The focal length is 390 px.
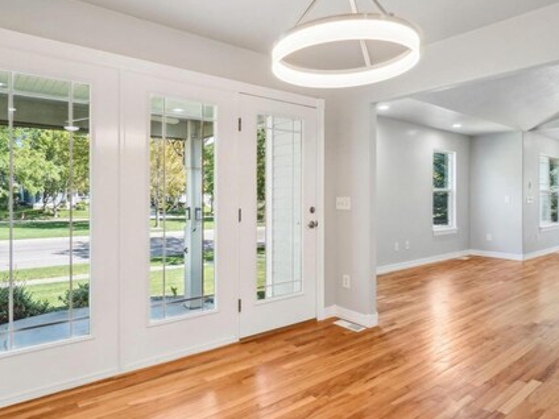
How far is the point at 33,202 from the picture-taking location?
2.24 meters

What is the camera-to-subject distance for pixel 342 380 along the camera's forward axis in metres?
2.60

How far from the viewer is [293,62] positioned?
144 inches

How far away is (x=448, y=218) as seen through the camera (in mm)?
8021

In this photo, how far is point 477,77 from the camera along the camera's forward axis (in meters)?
3.01

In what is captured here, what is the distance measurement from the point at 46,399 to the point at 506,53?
3.77 metres

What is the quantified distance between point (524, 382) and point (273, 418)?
1716 millimetres

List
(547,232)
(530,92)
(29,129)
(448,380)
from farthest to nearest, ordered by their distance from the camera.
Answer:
(547,232), (530,92), (448,380), (29,129)

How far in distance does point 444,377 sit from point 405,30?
2.25m

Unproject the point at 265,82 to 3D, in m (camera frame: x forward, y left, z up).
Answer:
(3.42, 0.13, 1.11)

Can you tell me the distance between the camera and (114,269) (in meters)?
2.52

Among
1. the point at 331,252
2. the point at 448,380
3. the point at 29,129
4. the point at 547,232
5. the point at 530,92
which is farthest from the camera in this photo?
the point at 547,232

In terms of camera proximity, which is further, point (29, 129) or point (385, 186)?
point (385, 186)

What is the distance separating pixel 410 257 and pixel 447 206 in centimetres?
171

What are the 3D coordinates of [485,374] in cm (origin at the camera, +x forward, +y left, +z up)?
(275, -140, -114)

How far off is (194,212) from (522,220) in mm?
6969

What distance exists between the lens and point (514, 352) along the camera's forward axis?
3165mm

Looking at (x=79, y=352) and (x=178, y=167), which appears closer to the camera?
(x=79, y=352)

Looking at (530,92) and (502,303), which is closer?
(502,303)

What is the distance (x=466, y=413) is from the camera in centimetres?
224

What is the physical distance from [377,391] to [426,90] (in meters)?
2.38

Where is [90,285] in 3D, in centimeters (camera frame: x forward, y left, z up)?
(242, 123, -49)

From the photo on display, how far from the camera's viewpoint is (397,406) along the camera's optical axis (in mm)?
2287
